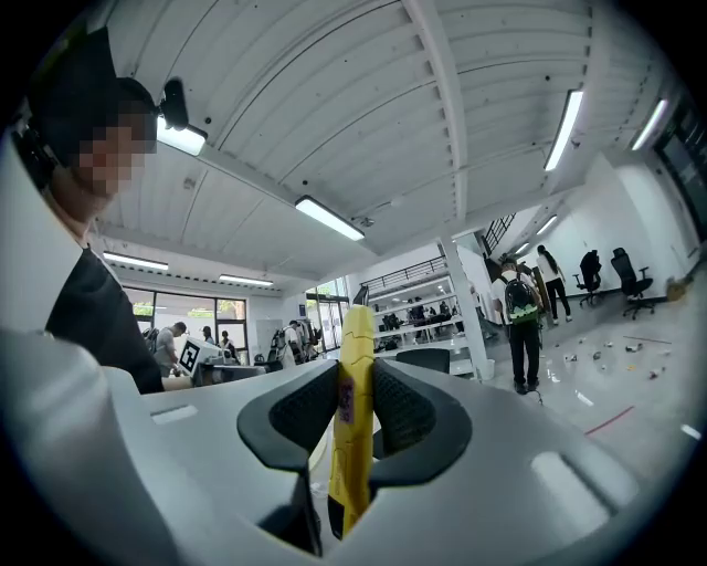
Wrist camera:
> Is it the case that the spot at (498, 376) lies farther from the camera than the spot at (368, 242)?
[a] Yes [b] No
b
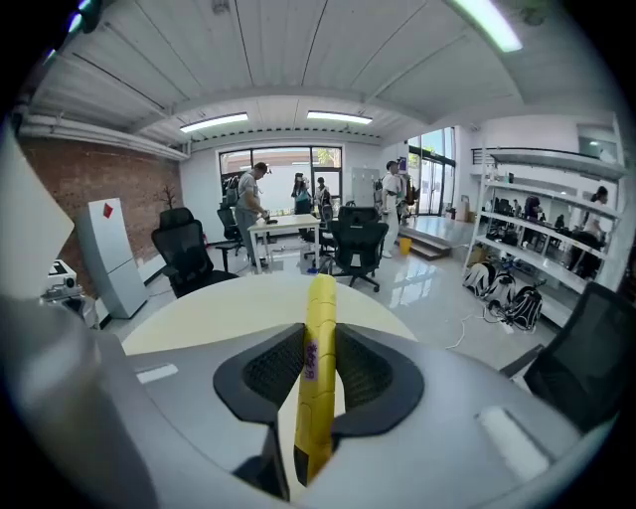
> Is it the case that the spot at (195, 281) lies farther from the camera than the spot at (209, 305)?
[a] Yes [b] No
a
